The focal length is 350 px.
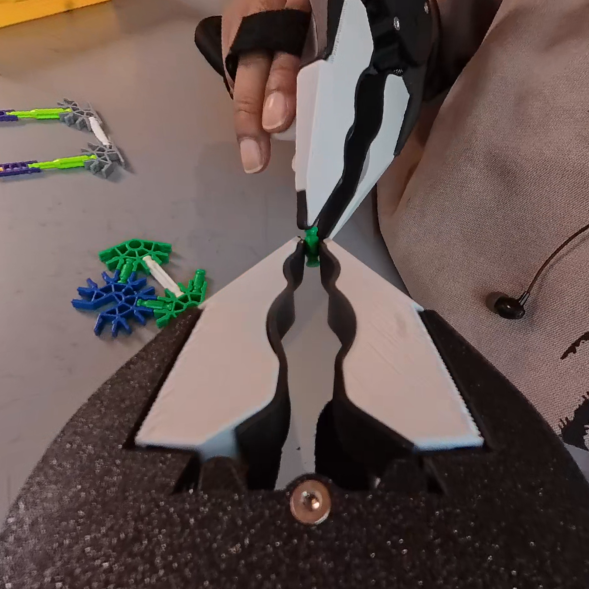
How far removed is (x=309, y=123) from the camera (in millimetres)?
138

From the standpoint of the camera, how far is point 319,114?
0.449 ft

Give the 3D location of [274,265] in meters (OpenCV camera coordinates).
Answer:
(-0.006, -0.010, 0.115)

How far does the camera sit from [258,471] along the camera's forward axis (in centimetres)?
16.4

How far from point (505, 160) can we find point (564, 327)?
0.097m

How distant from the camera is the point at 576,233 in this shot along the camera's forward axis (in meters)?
0.163

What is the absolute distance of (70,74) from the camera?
29.0 cm

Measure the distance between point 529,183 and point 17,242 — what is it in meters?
0.279

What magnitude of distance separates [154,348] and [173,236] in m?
0.154

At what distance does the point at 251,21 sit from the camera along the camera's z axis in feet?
0.526

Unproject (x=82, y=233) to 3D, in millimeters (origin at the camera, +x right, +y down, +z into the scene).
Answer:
(-122, -36, 211)

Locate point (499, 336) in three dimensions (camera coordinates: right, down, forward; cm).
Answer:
(11.6, 2.3, 19.1)

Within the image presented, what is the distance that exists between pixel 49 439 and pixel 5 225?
123 millimetres

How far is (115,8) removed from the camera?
1.219 ft

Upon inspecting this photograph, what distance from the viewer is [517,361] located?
0.183 m

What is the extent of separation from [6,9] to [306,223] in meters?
0.344

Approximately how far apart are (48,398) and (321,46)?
186 mm

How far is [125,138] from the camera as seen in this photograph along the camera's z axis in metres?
0.264
